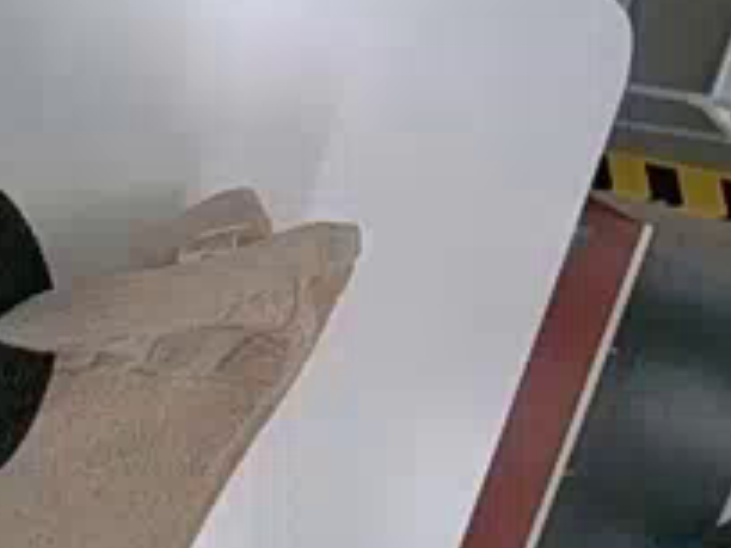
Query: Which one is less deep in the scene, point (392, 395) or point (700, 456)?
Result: point (392, 395)
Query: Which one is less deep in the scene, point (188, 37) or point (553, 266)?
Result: point (188, 37)
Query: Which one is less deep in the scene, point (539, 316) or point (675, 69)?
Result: point (539, 316)
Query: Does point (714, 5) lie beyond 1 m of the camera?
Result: yep
